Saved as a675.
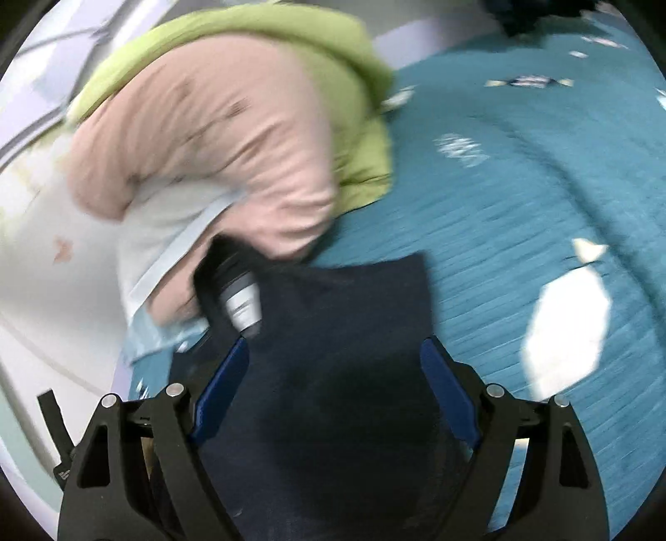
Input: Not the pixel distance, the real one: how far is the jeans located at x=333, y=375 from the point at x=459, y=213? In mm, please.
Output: 197
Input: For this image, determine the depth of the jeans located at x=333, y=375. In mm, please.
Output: 221
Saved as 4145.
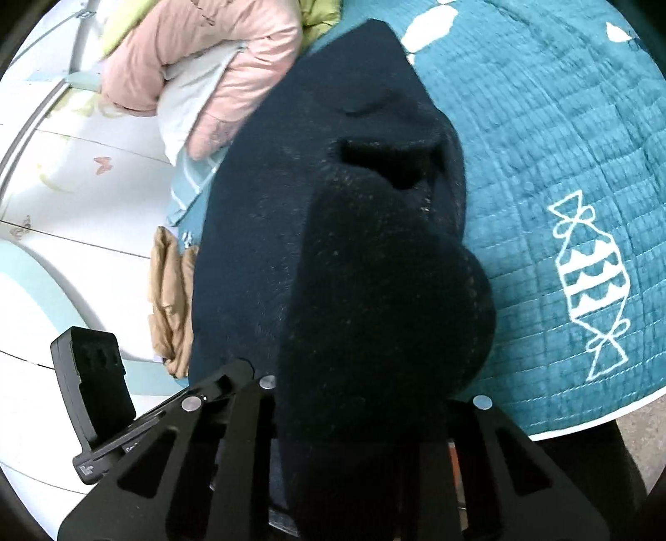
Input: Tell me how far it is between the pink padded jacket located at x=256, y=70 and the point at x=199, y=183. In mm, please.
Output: 364
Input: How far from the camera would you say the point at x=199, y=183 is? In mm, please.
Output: 618
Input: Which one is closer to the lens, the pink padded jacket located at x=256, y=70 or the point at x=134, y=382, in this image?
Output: pink padded jacket located at x=256, y=70
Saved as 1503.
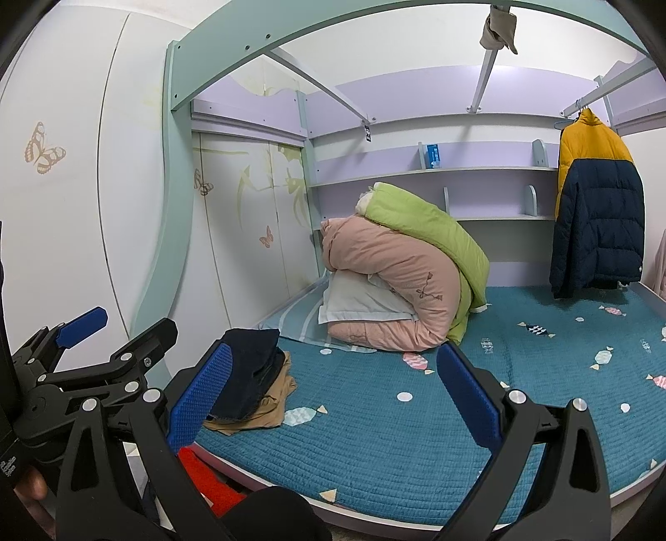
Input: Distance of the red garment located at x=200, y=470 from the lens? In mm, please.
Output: 457
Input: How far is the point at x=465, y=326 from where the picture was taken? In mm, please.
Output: 804
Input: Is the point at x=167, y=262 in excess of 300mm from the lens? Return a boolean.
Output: true
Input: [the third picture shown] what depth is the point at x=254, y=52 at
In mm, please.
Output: 399
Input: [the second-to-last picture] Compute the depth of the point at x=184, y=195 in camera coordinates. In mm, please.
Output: 654
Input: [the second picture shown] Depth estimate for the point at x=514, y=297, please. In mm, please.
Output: 114
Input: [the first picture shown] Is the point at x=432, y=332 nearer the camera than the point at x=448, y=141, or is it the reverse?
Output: point at x=432, y=332
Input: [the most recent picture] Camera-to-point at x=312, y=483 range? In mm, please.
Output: 394
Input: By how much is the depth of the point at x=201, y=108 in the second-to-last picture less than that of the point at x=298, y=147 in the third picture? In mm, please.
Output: 771
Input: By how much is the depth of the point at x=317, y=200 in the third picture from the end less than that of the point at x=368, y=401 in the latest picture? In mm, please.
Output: 352
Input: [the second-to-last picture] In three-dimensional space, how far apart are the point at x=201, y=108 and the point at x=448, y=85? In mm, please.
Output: 495
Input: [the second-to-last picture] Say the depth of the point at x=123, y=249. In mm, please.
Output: 591
